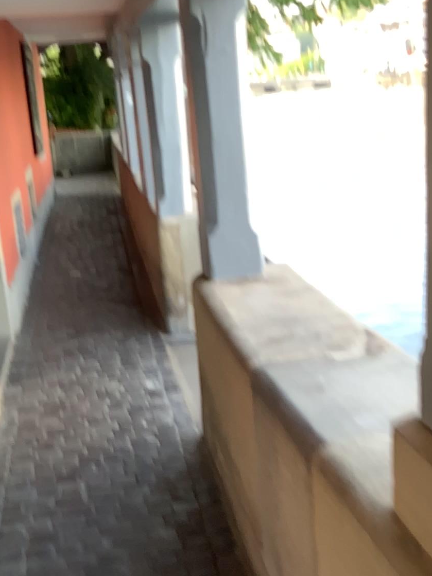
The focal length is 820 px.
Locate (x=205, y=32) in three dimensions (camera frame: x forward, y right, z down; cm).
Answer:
(304, -4, -94)

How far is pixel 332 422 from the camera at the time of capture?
1.83 m

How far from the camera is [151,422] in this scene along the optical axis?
3818mm

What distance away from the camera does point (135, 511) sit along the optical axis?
2979 millimetres

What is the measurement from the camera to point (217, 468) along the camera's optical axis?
303cm

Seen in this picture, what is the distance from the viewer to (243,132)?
3.67 meters

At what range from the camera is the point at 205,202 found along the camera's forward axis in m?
3.20

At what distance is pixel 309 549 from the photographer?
1.80m

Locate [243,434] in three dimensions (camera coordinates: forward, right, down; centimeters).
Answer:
(241, 8, 43)

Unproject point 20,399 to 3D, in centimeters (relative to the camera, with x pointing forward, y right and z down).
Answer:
(421, -103, 58)

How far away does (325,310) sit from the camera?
2.75 m

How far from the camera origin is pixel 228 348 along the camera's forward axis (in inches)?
98.8
